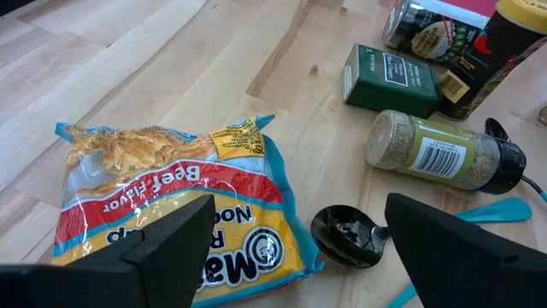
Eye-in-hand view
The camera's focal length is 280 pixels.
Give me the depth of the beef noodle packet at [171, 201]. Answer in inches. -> 5.4
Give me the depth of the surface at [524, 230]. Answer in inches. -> 8.5
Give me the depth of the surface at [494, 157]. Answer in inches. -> 7.8
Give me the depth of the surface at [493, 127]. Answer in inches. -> 9.9
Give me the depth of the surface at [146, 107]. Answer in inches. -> 8.6
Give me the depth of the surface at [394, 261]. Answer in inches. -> 7.3
